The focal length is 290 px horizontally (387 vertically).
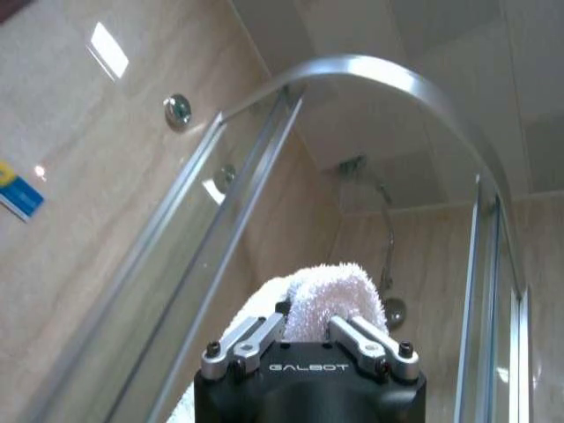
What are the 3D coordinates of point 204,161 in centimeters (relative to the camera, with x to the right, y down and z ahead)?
(-28.8, -14.1, 102.5)

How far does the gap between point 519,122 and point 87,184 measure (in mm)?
1348

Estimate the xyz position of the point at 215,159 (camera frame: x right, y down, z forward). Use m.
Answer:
(-0.257, -0.154, 1.065)

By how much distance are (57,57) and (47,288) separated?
466mm

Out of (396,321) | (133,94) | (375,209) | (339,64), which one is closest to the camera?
(339,64)

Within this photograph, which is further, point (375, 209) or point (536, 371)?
point (375, 209)

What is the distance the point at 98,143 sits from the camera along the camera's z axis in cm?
83.0

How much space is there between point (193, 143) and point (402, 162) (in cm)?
87.3

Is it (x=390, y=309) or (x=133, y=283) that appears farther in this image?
(x=390, y=309)

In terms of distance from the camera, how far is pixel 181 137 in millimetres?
1006

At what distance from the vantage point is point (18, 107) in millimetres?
717

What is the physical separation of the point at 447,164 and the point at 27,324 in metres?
1.415

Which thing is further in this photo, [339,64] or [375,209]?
[375,209]

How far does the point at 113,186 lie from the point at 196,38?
0.512m

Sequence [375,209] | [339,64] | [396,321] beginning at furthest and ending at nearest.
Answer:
[375,209] → [396,321] → [339,64]

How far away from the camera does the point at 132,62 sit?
90.9cm

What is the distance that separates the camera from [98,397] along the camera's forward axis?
0.769m

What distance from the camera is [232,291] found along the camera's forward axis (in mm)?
1114

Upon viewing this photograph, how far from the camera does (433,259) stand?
115.9 centimetres

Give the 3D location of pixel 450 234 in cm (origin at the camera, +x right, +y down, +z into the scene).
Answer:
(68.4, 6.4, 117.0)

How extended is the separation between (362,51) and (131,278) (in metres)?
0.968

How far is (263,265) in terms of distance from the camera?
1.228 meters

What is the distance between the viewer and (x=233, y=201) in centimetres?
67.4
